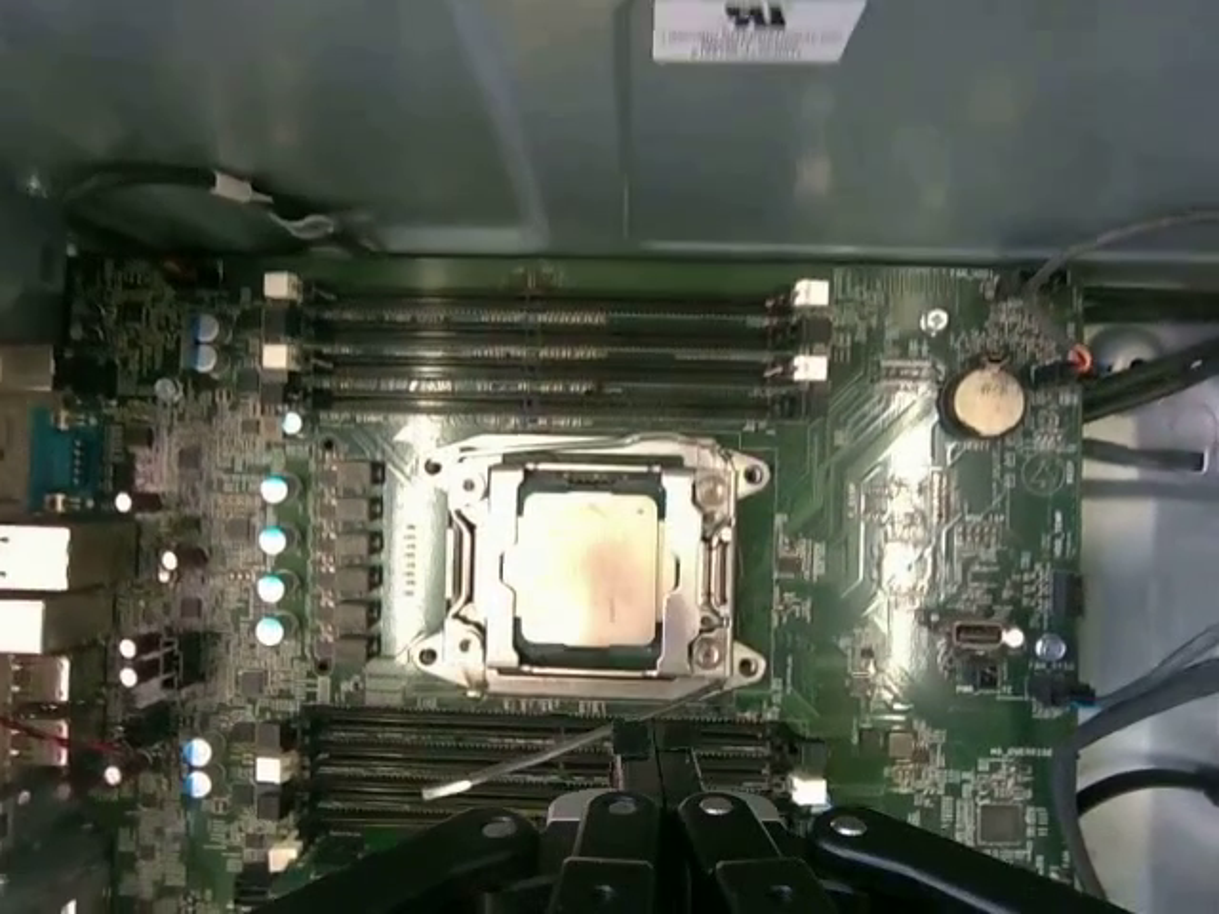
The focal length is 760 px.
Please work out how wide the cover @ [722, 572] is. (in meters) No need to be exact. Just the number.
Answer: 0.10
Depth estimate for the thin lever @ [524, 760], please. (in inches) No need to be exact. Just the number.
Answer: 9
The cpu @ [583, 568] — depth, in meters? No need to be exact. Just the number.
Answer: 0.21
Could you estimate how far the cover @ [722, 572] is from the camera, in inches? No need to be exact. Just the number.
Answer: 8
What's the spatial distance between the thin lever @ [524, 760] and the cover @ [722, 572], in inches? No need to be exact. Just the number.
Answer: 3
